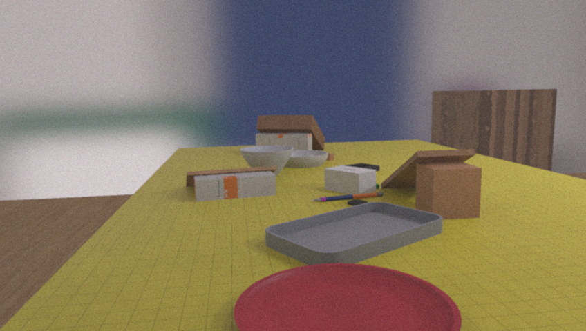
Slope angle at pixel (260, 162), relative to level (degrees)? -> 59 deg.
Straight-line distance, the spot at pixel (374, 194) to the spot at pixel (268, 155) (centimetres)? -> 23.1 cm.
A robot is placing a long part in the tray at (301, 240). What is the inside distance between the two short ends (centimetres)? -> 18.0 cm.
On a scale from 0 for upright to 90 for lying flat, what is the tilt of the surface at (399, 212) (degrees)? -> 1 deg.
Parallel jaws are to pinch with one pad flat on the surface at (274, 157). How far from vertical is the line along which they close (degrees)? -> 64 deg.
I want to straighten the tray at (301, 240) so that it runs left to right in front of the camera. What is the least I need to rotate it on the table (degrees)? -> 38 deg.
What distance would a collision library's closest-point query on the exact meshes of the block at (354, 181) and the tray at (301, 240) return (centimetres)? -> 10.4 cm.
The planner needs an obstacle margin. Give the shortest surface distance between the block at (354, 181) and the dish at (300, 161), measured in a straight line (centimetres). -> 18.4 cm.
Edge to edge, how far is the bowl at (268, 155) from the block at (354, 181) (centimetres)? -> 12.1 cm.
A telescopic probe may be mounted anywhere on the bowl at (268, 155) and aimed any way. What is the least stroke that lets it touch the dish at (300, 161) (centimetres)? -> 3.9 cm.
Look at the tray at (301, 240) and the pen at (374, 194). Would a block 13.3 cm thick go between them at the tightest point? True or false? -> False.
